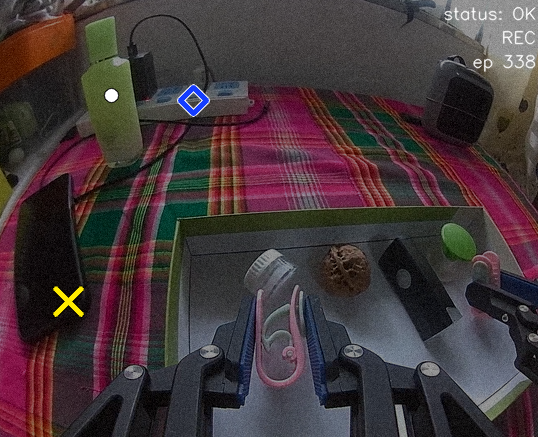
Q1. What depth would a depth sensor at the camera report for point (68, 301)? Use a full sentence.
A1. The camera is separated from point (68, 301) by 4.8 inches.

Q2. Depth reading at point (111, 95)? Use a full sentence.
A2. The distance between the lens and point (111, 95) is 7.0 inches.

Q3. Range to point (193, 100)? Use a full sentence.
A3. Judging by eye, point (193, 100) is 11.2 inches from the camera.

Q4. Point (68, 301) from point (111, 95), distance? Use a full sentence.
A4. The real-world distance between point (68, 301) and point (111, 95) is approximately 6.9 inches.

